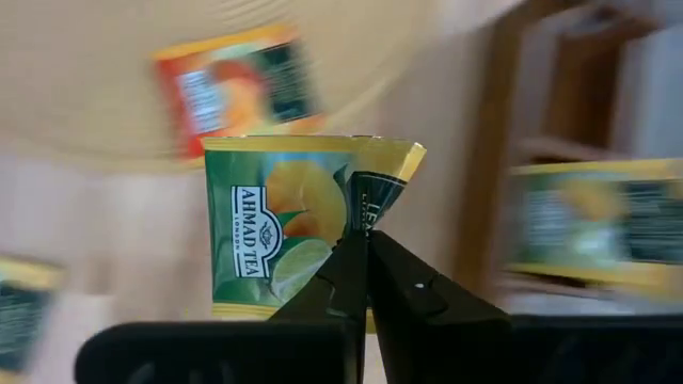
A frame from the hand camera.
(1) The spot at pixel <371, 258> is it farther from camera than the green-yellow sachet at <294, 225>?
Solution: no
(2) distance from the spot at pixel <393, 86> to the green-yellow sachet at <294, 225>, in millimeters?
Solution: Estimated: 135 millimeters.
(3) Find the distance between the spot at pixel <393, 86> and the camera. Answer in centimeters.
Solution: Estimated at 21.7 centimeters.
